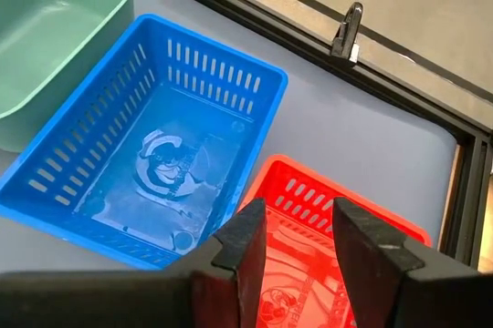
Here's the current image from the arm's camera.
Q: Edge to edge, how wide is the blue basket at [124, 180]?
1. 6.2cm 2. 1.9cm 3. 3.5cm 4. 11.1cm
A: 4
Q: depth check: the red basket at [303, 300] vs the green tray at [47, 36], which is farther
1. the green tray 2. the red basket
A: 1
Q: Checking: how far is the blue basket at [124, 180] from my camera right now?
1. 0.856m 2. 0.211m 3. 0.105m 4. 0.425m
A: 2
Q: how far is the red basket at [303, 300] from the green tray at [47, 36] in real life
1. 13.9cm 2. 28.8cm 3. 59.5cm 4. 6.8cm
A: 2
